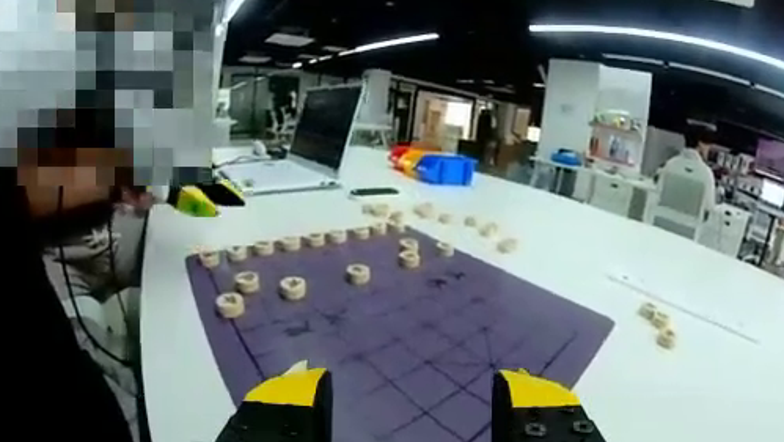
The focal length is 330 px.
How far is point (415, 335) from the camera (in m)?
0.285
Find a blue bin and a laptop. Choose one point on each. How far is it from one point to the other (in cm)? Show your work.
Blue bin: at (437, 169), depth ≈ 98.7 cm
Laptop: at (321, 137), depth ≈ 87.4 cm
Offset in the image plane ≈ 33.6 cm
Depth offset = 98.7 - 87.4 = 11.3 cm
Total distance = √(offset in the image plane² + depth offset²) = √(33.6² + 11.3²) = 35.4 cm
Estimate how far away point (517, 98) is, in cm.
537.5
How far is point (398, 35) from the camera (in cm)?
490.4
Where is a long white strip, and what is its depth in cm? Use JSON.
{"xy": [666, 36], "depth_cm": 250.8}
